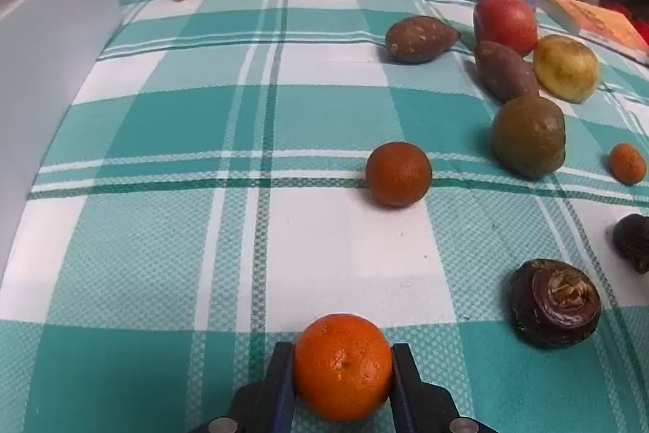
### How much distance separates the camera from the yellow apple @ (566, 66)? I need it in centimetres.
25.5 cm.

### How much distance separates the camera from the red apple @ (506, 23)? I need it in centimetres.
27.0 cm.

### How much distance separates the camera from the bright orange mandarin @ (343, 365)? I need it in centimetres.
10.6 cm.

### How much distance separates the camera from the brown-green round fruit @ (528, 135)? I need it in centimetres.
18.5 cm.

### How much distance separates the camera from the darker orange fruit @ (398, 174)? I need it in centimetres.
16.9 cm.

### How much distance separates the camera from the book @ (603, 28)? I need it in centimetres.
43.4 cm.

